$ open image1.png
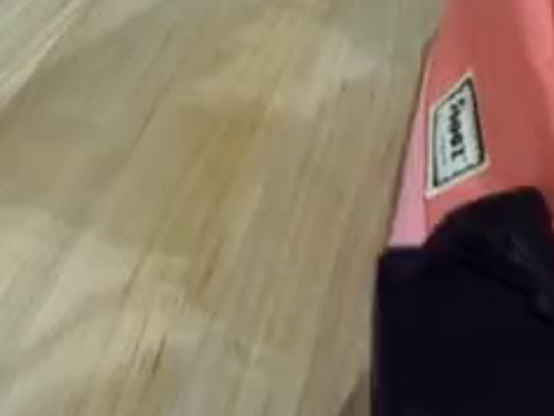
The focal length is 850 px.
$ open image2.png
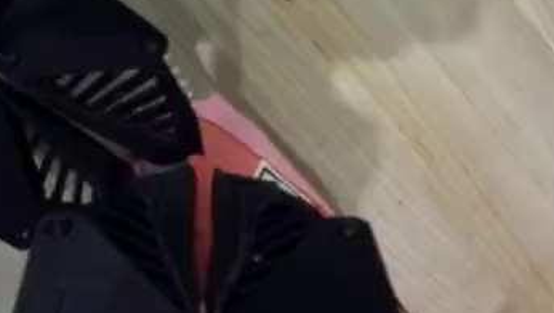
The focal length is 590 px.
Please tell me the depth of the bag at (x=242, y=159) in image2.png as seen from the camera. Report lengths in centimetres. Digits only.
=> 23.7
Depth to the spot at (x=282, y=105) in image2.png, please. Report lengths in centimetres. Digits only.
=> 29.4
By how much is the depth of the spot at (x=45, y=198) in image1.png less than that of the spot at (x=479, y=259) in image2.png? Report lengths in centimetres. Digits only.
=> 5.2
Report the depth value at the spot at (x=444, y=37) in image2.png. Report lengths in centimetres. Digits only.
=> 29.7
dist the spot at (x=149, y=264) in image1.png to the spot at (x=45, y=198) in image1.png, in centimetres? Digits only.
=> 4.1
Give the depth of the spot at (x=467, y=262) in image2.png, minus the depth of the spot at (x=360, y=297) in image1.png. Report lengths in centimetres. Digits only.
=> 6.9
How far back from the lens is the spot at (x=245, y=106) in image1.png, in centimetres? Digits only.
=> 29.7
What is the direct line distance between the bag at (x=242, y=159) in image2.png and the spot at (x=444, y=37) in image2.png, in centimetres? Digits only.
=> 12.7
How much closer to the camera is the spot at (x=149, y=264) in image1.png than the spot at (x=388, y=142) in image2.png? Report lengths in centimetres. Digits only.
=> 4.7
